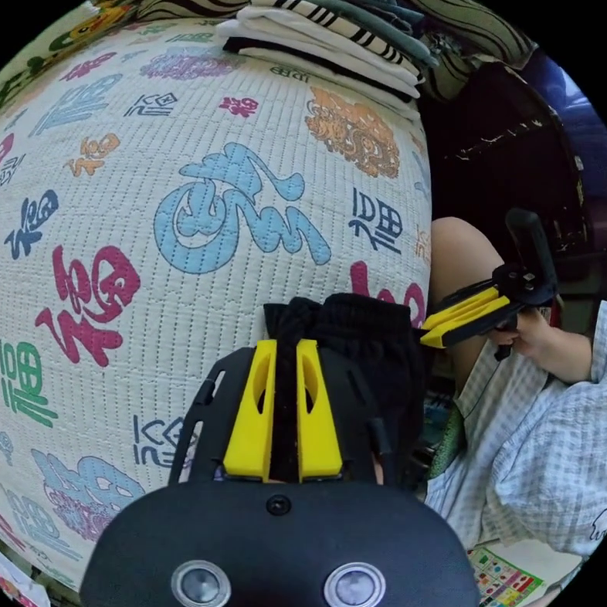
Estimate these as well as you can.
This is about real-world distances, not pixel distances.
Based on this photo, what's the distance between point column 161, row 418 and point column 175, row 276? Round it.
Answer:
about 6 inches
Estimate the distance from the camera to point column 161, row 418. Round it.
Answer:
about 7 inches
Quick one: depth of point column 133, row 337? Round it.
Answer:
about 6 inches
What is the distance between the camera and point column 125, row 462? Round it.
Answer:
about 6 inches
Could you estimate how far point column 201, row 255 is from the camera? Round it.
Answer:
about 8 inches
